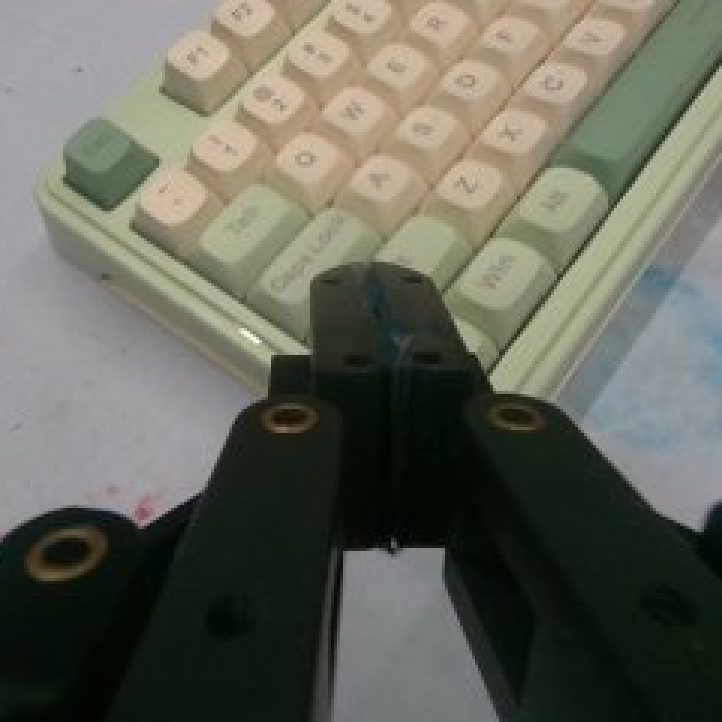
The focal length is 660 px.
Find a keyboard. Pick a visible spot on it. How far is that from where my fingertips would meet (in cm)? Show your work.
Where the fingertips would meet: pixel (360, 333), depth ≈ 10.8 cm
Keyboard: pixel (416, 148), depth ≈ 15.8 cm
Ahead = object depth - fingertip depth = 15.8 - 10.8 = 5.0 cm
Right of the fingertips ≈ 1.6 cm
Down from the fingertips ≈ -4.7 cm
Total distance = √(ahead² + right² + down²) = √(5.0² + 1.6² + (-4.7)²) = 7.0 cm
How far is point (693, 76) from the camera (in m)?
0.160
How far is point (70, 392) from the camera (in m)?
0.179
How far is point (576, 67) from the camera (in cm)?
16.6
